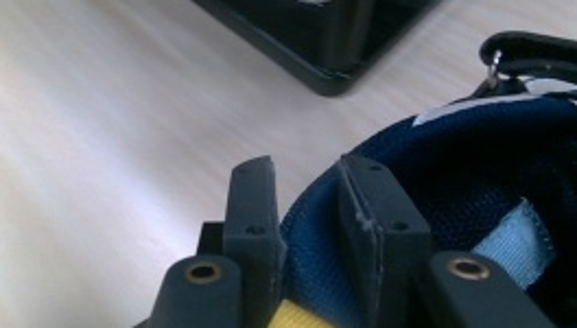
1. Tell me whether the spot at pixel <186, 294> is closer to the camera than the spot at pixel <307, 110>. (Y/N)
Y
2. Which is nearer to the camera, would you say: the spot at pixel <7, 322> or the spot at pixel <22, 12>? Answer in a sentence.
The closer one is the spot at pixel <7, 322>.
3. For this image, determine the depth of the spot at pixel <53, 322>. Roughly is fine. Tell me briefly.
About 17cm from the camera.
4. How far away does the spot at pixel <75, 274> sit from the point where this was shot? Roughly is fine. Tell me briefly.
Looks like 18cm.
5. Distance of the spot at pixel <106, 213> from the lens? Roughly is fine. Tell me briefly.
19cm from the camera.
